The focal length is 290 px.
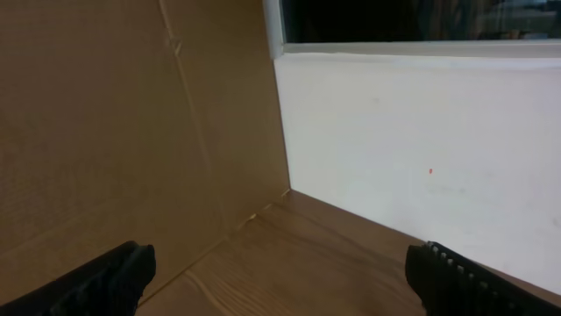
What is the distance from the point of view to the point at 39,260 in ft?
1.32

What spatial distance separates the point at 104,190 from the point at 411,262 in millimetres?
476

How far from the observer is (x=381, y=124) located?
1.740ft

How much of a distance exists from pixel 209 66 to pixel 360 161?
1.169 feet

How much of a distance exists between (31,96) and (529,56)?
0.63 m

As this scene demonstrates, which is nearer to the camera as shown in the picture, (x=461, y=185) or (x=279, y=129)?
(x=461, y=185)

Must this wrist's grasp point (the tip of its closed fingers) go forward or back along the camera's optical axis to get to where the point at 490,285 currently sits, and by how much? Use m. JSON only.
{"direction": "back", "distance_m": 0.029}

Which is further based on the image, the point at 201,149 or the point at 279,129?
the point at 279,129

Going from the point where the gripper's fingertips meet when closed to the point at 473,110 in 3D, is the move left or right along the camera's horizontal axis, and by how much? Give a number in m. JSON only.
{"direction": "right", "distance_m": 0.286}

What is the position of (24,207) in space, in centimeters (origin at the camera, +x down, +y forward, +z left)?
(6.6, 37.4, 34.2)

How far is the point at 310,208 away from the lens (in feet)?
2.33

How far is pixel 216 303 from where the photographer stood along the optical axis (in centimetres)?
50.9

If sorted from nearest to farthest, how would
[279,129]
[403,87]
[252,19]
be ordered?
[403,87] → [252,19] → [279,129]

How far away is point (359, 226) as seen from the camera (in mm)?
636

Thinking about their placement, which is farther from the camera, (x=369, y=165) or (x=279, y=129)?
(x=279, y=129)

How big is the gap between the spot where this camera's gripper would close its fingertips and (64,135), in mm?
422

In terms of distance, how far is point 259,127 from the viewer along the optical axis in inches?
25.75

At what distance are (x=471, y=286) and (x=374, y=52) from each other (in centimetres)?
49.0

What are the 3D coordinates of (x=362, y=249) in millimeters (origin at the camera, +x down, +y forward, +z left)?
(186, 578, -162)

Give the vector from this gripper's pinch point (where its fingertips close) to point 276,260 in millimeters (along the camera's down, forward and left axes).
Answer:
(174, 484, 11)

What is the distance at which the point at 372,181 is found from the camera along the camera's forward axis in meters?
0.60

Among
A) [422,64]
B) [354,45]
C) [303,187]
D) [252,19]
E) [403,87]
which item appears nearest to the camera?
[422,64]

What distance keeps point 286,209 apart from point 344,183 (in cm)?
16.2

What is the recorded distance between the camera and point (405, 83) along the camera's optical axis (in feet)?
1.54

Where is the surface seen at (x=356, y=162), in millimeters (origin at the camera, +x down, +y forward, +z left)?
(10, 608, -157)

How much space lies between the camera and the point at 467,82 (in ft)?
1.35

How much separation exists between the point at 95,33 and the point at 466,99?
21.23 inches
